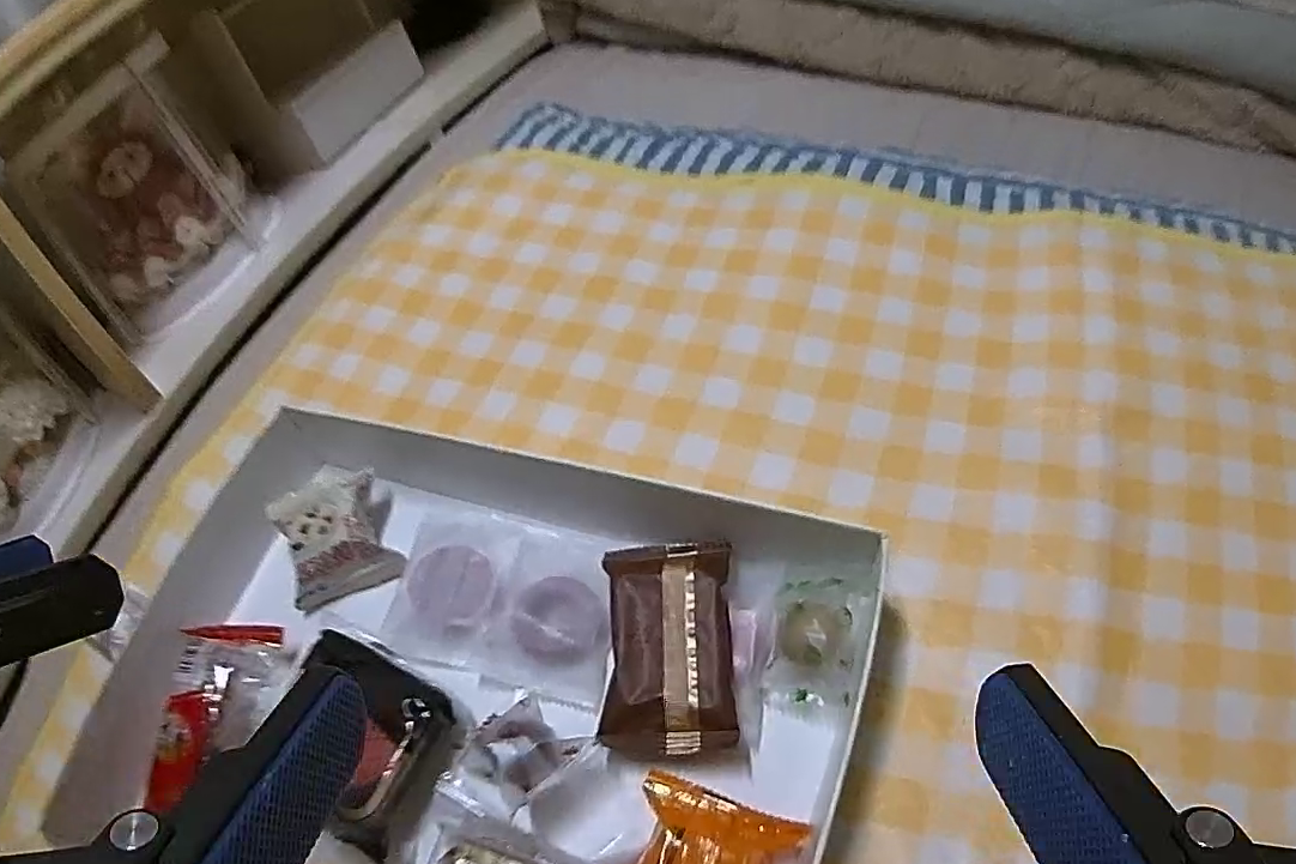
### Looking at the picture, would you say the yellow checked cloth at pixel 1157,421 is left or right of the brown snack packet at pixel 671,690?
right

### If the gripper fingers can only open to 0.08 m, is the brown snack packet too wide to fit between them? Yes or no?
no

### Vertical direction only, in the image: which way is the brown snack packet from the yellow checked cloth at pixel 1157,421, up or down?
down

